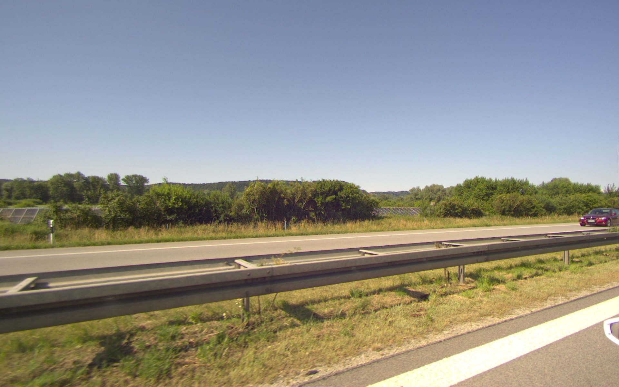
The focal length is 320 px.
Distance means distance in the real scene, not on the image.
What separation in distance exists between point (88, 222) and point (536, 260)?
24806mm

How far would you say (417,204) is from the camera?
3688cm

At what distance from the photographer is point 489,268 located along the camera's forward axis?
257 inches

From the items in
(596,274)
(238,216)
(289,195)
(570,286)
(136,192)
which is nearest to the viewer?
(570,286)

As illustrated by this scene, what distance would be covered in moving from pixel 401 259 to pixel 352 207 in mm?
27124

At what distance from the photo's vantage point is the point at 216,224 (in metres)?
24.1

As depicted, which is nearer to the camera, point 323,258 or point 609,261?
point 323,258

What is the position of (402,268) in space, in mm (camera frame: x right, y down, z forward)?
(1293, 1002, 4541)

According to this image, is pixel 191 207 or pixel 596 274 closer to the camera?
pixel 596 274

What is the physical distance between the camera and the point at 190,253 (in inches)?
359

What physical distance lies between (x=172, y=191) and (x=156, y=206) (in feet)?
5.26

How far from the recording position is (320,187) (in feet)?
95.9

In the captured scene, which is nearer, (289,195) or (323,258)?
(323,258)

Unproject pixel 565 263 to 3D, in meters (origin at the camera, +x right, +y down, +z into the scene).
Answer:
(5.59, 1.44, 6.99)

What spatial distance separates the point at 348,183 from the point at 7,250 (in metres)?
24.4

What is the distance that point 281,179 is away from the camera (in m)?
30.0

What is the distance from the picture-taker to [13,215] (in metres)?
19.7

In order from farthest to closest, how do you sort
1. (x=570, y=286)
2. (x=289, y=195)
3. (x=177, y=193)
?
(x=289, y=195) > (x=177, y=193) > (x=570, y=286)

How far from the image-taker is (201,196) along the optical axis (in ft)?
84.6

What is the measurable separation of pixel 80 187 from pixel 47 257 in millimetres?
15237

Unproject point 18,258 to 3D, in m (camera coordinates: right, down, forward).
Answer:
(-7.74, 1.60, 8.37)

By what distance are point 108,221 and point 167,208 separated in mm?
3827

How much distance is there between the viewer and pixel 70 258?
8.38 meters
